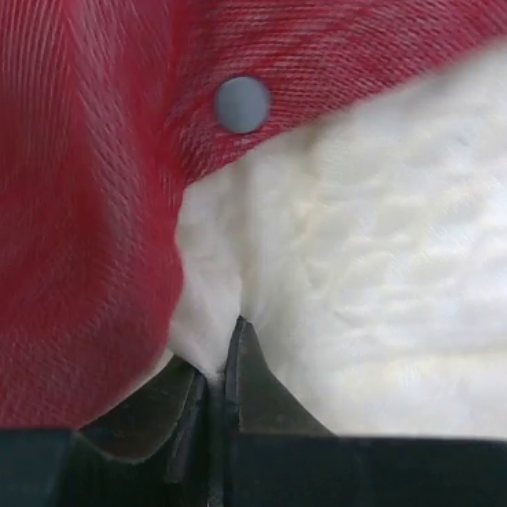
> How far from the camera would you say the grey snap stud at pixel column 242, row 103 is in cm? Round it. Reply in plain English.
The grey snap stud at pixel column 242, row 103 sits about 11 cm away.
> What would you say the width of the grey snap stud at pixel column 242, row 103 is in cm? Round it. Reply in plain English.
Roughly 1 cm.
